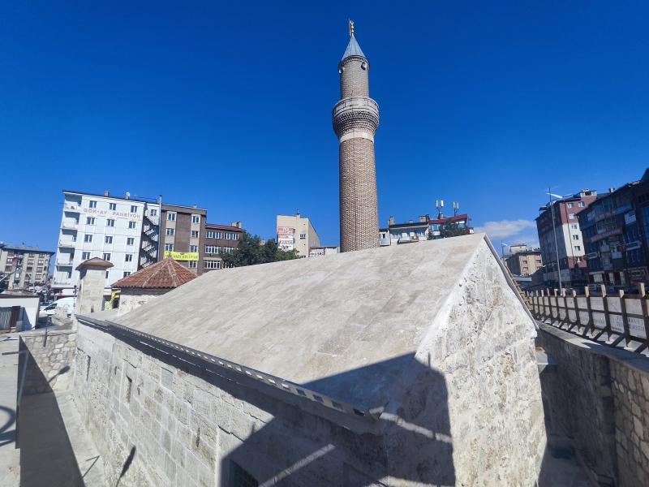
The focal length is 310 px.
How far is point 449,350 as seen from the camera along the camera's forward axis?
11.2 ft

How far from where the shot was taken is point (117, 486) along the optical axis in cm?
712

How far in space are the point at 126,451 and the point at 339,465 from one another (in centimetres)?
711

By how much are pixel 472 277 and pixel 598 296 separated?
24.2ft

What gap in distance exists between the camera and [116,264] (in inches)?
1572

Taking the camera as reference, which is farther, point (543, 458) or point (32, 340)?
point (32, 340)

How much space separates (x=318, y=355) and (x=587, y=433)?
328 inches

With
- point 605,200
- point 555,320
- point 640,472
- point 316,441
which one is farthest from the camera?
point 605,200

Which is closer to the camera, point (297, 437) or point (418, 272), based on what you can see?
point (297, 437)

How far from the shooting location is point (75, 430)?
11.1m

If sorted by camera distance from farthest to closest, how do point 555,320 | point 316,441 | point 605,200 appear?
1. point 605,200
2. point 555,320
3. point 316,441

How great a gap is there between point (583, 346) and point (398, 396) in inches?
289

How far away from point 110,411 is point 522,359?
33.8 ft

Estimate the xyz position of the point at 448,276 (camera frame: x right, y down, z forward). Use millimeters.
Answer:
(1546, 411, 3824)

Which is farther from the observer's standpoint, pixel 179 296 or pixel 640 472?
pixel 179 296

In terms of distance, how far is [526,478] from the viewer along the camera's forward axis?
4.74m

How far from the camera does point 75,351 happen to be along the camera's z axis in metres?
14.9

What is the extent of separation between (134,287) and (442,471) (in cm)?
1273

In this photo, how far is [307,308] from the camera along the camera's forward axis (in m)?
4.51

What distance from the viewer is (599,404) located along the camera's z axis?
6422 mm

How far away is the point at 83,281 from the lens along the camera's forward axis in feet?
53.9

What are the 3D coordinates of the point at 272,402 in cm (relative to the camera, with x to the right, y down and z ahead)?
(-60, 182, 351)

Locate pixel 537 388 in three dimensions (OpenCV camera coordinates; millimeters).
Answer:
(3864, 2627, 5551)
